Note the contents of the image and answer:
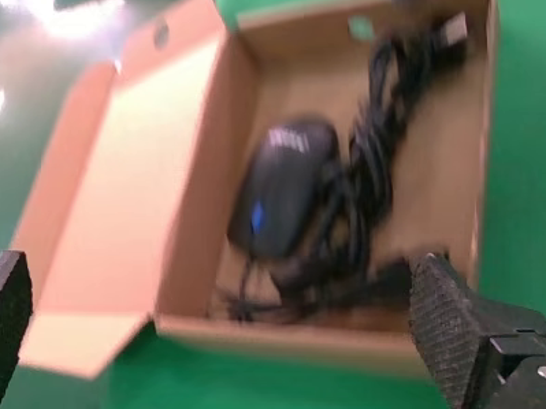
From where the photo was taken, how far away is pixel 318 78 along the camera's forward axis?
0.462 m

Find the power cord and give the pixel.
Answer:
(377, 138)

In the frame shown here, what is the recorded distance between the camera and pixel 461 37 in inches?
16.04

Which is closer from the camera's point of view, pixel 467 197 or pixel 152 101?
pixel 467 197

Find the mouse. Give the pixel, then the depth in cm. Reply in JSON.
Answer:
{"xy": [283, 179], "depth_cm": 41.4}

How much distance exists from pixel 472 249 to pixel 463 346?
0.664 ft

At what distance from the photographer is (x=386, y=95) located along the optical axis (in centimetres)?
41.7

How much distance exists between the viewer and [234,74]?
471mm

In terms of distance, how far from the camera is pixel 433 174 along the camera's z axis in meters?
0.389

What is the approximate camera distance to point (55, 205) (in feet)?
1.714

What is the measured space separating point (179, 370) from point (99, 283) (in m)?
0.106

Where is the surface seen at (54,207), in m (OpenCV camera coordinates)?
(-0.200, 0.002, 0.524)

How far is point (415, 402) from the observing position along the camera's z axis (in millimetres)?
335

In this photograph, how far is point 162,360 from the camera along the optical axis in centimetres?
41.1

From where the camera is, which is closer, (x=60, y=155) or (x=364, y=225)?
(x=364, y=225)

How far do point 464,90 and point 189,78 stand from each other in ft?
0.704

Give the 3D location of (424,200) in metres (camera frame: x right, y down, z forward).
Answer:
(0.091, -0.002, 0.383)

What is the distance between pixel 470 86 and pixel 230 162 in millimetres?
168
